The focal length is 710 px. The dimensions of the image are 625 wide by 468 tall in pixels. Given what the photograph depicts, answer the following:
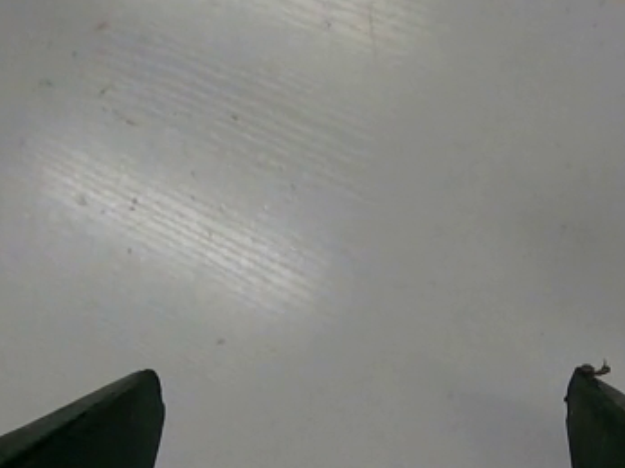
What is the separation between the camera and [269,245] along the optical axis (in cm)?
32.0

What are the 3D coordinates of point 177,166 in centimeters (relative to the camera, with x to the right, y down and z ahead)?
(-6.0, -2.9, 32.9)

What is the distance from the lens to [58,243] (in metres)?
0.352

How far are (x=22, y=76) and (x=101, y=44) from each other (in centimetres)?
4.4

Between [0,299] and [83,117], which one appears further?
[0,299]

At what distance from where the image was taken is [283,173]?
315 millimetres

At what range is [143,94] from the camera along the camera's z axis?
0.331 meters

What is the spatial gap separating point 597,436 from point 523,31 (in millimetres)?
201

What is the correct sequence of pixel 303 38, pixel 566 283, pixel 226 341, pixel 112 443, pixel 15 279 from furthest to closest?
pixel 15 279 → pixel 226 341 → pixel 303 38 → pixel 566 283 → pixel 112 443

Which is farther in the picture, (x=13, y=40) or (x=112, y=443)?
(x=13, y=40)

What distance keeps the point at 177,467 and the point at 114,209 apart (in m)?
0.127

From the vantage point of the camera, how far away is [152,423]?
14.7cm

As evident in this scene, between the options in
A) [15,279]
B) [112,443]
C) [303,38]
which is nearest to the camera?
[112,443]

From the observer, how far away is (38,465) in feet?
0.329

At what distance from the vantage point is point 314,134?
30.9 cm

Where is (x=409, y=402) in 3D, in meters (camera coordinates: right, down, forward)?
(0.043, 0.075, 0.308)

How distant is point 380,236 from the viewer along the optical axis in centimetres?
30.5

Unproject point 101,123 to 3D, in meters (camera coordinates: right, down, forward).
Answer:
(-0.094, -0.049, 0.338)

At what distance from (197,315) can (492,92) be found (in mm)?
165

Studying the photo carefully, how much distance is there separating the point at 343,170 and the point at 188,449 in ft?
0.508

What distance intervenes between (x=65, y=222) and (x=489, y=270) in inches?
7.84

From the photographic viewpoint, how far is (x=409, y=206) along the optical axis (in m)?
0.300

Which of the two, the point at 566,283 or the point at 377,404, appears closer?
the point at 566,283
